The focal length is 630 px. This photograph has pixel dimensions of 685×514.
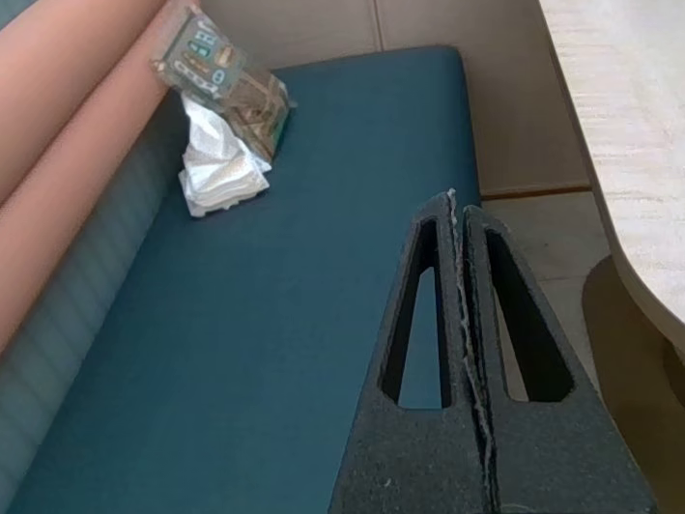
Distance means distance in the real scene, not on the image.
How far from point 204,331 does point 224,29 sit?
922 millimetres

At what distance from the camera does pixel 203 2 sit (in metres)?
1.48

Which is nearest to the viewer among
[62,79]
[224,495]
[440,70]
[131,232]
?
[224,495]

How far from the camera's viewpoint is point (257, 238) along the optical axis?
100.9 centimetres

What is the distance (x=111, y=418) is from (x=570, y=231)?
1155mm

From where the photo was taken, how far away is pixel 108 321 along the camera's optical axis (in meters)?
0.94

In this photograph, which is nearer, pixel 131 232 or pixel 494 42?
pixel 131 232

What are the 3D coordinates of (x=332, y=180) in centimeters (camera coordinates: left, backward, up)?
(1.4, -109.1, 13.4)

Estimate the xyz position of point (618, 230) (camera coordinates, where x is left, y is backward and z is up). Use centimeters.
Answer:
(-18.1, -39.6, 1.8)

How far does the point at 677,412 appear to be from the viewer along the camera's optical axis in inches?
40.56

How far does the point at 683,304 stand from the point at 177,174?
1.03 meters

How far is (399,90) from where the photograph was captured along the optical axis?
1295 millimetres

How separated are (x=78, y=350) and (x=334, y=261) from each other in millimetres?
368

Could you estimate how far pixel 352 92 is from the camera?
1338 millimetres

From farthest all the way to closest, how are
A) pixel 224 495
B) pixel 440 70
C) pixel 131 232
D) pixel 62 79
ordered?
pixel 440 70 → pixel 131 232 → pixel 62 79 → pixel 224 495

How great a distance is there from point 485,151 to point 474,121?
9.8cm

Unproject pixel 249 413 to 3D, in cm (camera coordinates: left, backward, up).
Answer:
(10.6, -75.3, -18.2)

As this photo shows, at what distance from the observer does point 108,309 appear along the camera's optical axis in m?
0.96

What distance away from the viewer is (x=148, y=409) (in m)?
0.79

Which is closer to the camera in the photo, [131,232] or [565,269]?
[131,232]

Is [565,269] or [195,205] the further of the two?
[565,269]

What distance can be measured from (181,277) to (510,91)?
38.69 inches

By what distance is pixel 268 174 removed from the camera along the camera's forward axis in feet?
3.77
